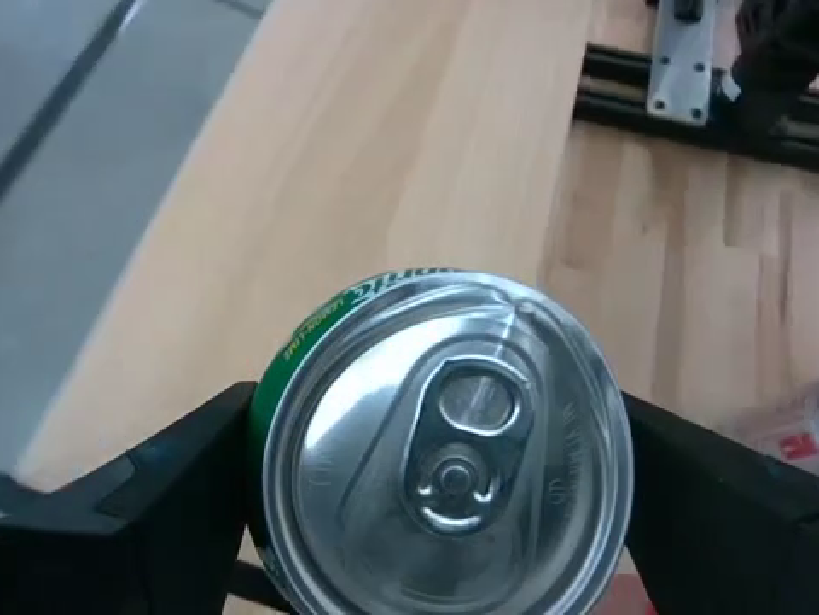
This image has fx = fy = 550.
Query: How far away is the green can seen at x=444, y=448 from the hand's fingertips?
a. 3.3 centimetres
b. 6.1 centimetres
Result: a
